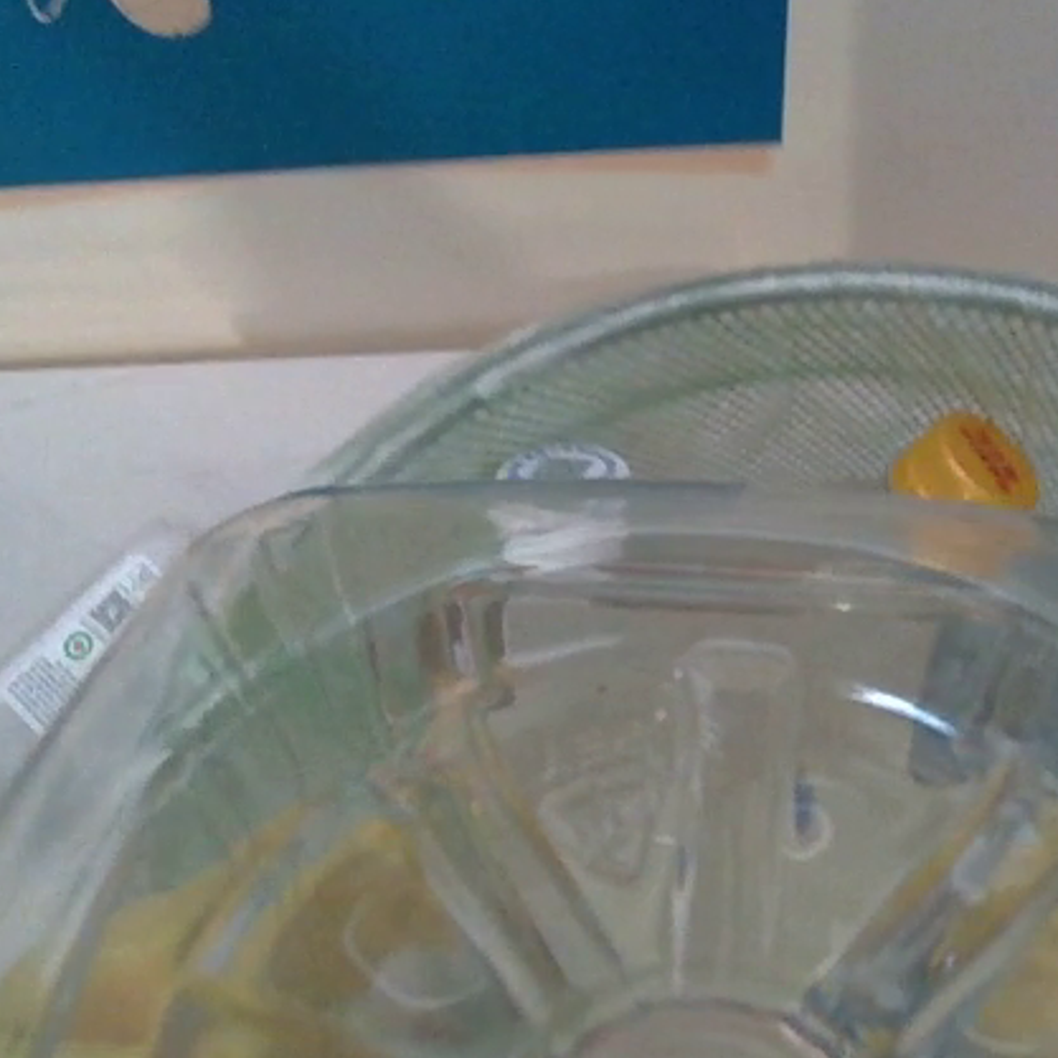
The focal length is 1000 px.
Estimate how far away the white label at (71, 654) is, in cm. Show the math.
Real size ≈ 8.4 cm
Endpoints: (14, 712), (158, 568)
Size in pixels = √((158 - 14)² + (712 - 568)²) = 204 px
Depth = focal length × real size / size in pixels = 1000 × 8.4 / 204 = 41.2 cm
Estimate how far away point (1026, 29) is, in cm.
36.8
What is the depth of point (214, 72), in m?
0.388
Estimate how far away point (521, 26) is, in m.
0.369
